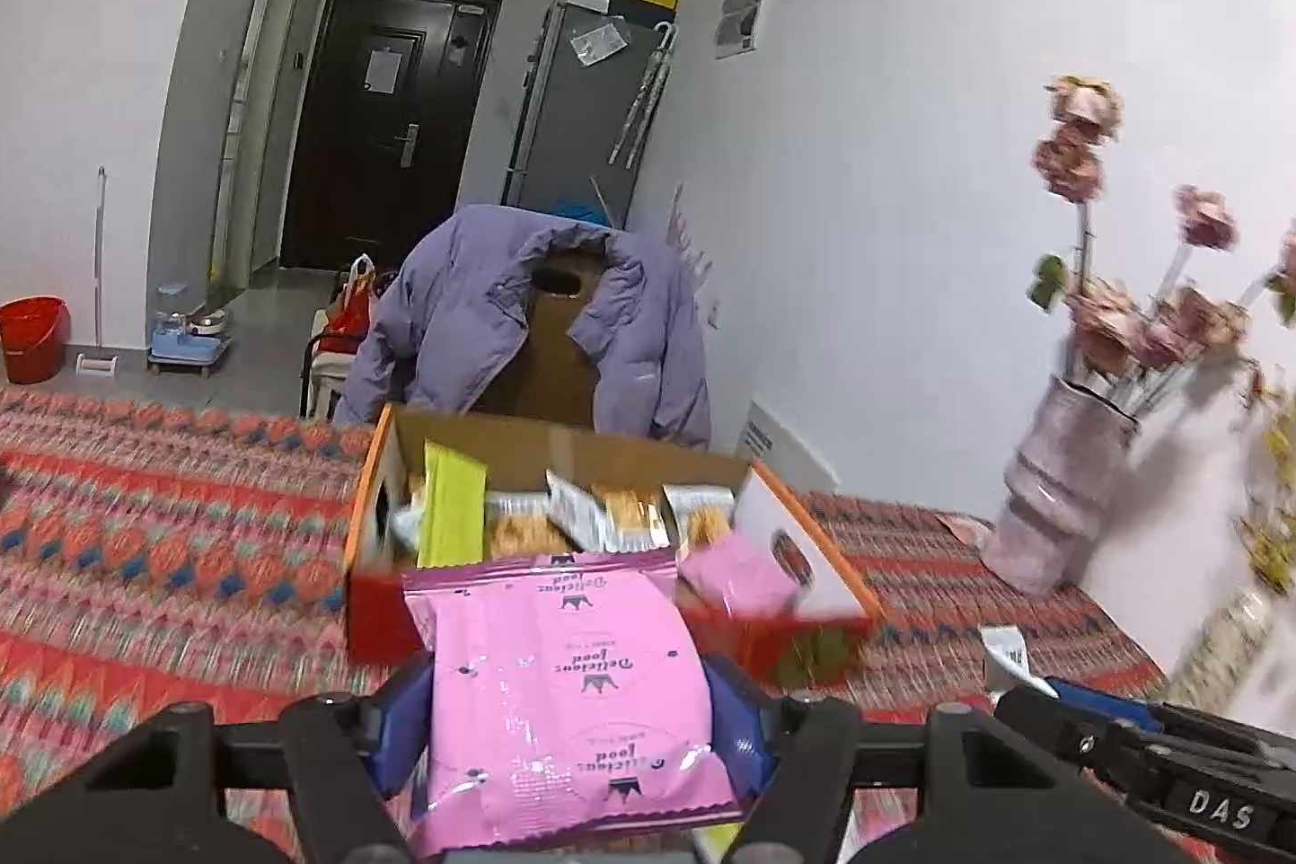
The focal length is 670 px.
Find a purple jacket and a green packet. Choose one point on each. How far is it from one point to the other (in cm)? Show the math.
Purple jacket: at (526, 318), depth: about 119.4 cm
Green packet: at (450, 506), depth: about 44.7 cm
Offset across the image: about 33.9 cm
Depth offset = 119.4 - 44.7 = 74.7 cm
Distance = sqrt(offset across the image^2 + depth offset^2) = sqrt(33.9^2 + 74.7^2) = 82.0 cm
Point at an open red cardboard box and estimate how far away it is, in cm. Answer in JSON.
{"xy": [383, 623], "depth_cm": 33.9}
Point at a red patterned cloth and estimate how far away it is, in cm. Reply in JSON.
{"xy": [86, 587], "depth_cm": 33.9}
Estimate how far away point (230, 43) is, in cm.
223.1
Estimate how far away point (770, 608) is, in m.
0.47
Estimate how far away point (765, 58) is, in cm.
165.3
